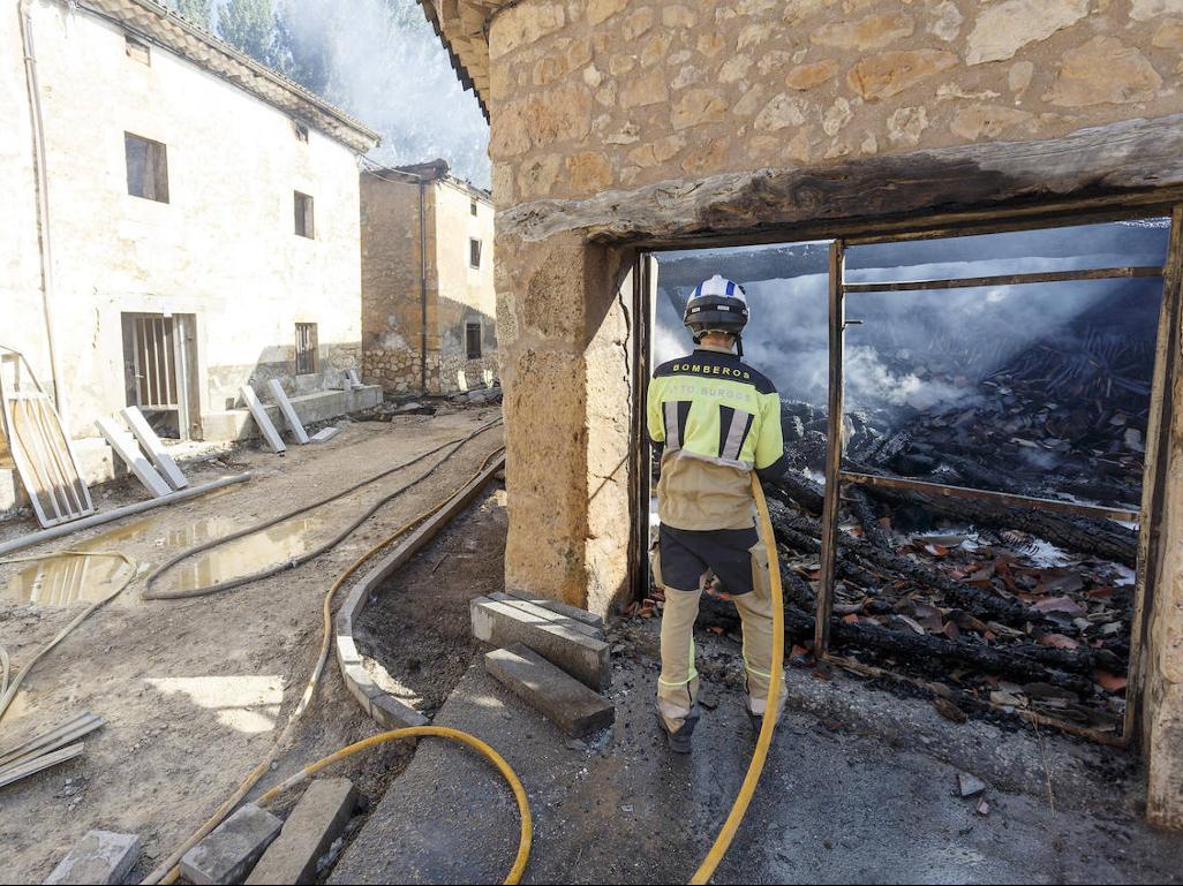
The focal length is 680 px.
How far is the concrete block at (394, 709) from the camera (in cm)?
339.5
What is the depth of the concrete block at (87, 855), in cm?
260.5
